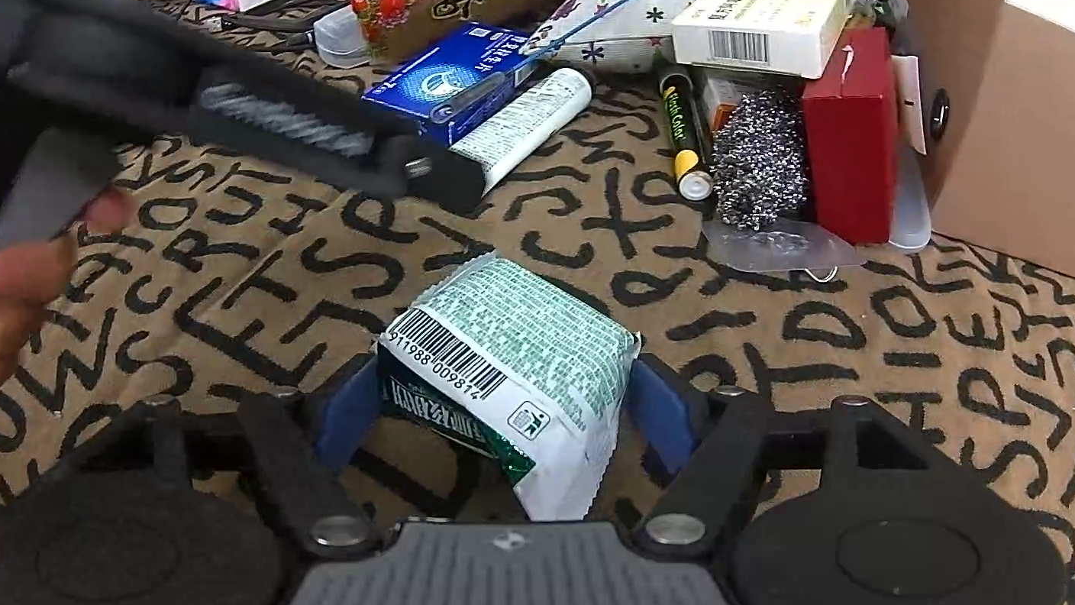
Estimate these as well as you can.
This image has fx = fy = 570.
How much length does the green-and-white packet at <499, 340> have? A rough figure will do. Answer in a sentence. Tip to tip, the green-and-white packet at <499, 340> measures about 2 in.
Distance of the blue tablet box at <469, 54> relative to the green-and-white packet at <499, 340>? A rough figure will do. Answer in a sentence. The 3D distance between the green-and-white packet at <499, 340> and the blue tablet box at <469, 54> comes to 9 in.
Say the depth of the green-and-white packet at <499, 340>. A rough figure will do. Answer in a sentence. The green-and-white packet at <499, 340> lies at roughly 5 in from the camera.
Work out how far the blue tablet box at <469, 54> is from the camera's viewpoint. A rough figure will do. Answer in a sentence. The blue tablet box at <469, 54> has a depth from the camera of 13 in.
